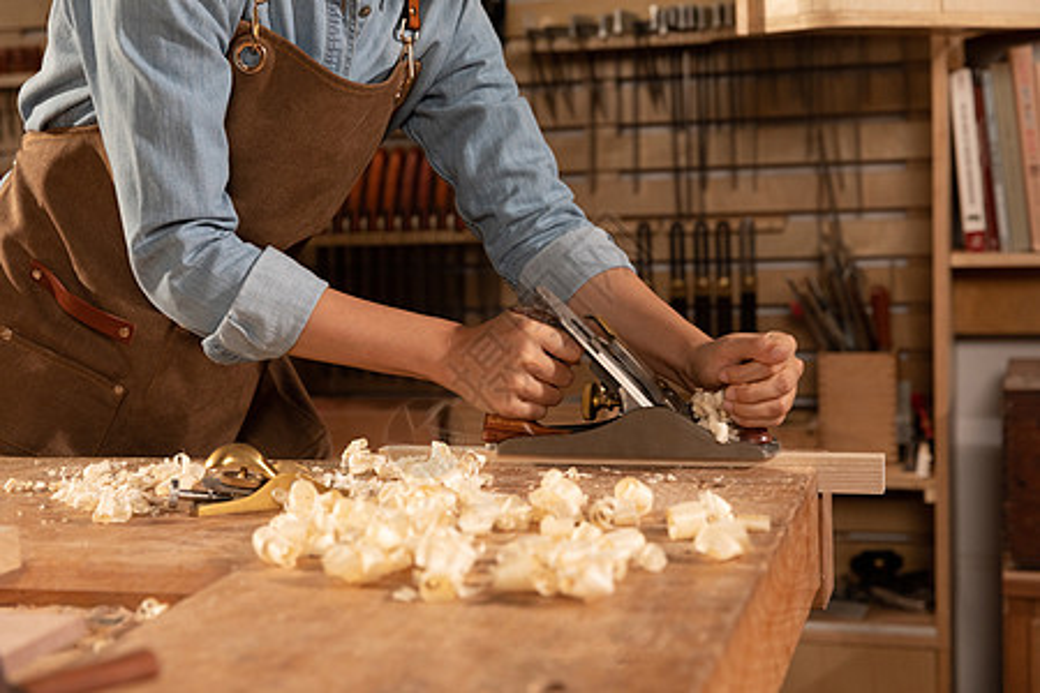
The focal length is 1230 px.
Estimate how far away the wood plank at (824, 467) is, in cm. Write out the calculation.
Endpoints: (764, 467), (885, 469)
Actual span ≈ 11.1 cm
Span in the image = √((885 − 764)² + (469 − 467)²) = 121 px
Depth = focal length × actual span ÷ span in the image = 1230 × 11.1 ÷ 121 = 112.8 cm
